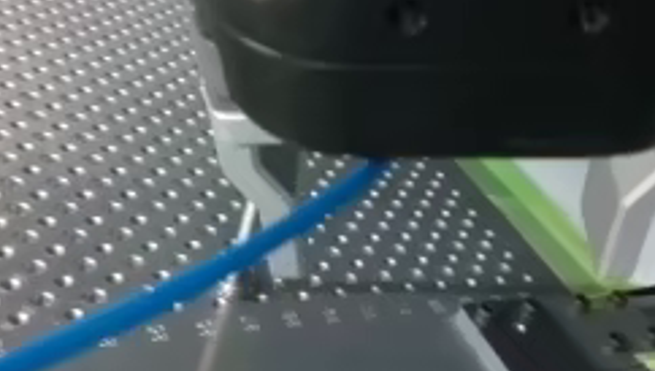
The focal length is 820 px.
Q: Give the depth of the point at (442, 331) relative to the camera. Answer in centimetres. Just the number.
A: 38.9
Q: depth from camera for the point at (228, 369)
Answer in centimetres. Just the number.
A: 33.1
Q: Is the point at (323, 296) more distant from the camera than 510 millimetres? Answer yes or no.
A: No.
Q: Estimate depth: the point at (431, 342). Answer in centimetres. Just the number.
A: 38.0
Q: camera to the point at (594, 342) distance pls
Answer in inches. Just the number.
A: 16.3
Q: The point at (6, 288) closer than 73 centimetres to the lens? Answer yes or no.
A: Yes.
